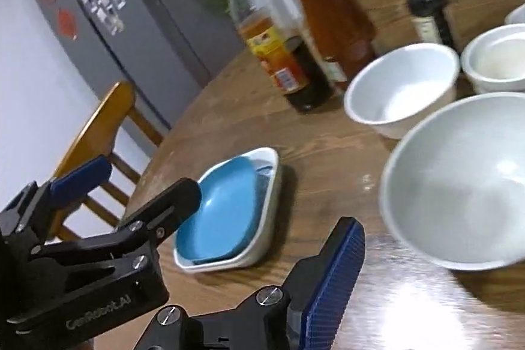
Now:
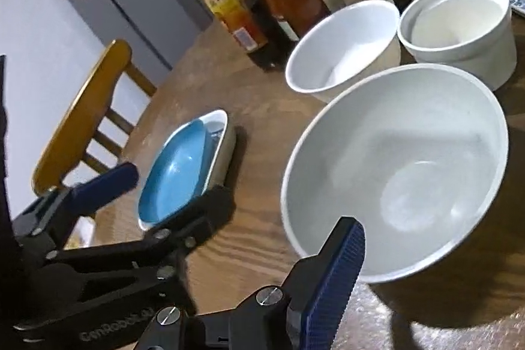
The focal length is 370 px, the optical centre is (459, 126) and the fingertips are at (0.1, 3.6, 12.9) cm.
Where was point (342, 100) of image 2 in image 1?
[427, 126]
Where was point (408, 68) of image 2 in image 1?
[489, 96]
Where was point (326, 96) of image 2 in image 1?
[390, 128]
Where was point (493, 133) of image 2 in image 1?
out of view
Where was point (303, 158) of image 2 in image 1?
[396, 179]
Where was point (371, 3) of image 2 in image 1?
[422, 46]
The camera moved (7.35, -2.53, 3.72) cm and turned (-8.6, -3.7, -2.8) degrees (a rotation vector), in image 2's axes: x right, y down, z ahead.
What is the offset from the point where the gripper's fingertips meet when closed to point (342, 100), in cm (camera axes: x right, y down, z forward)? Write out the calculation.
In image 1: (427, 126)
Lens distortion: small
Corrected for the turn = (427, 126) rotated by (8.6, 3.7, 2.8) degrees = (452, 69)
Disparity in x = 452 - 342 = 110 px
Pixels from centre = 452 - 459 = -7 px
Depth = (focal length * move right - pixels from centre * move ahead) / disparity = (370 * 7.35 - (-7) * 3.72) / 110 = (2719.5 - (-26.04)) / 110 = 2745.54 / 110 = 25.0 cm
Right of the camera ≈ -8.2 cm
Down from the camera ≈ -1.8 cm
From the fingertips = (right, down, depth) - fingertips = (-8.2, -1.8, 25.0) - (0.1, 3.6, 12.9) = (-8.3, -5.4, 12.1) cm
Would closing now pinch that exact spot? no
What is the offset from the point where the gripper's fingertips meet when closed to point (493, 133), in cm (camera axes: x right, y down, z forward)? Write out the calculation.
In image 1: out of view, so can't triangulate
Depth by eye ≈ 20.1 cm
Right of the camera = (x - centre x) * depth / focal length = (493 - 459) * 20.1 / 370 = 1.8 cm
Down from the camera = (y - centre y) * depth / focal length = (133 - 126) * 20.1 / 370 = 0.4 cm
From the fingertips = (right, down, depth) - fingertips = (1.8, 0.4, 20.1) - (0.1, 3.6, 12.9) = (1.7, -3.2, 7.2) cm
Would closing now pinch that exact spot? no
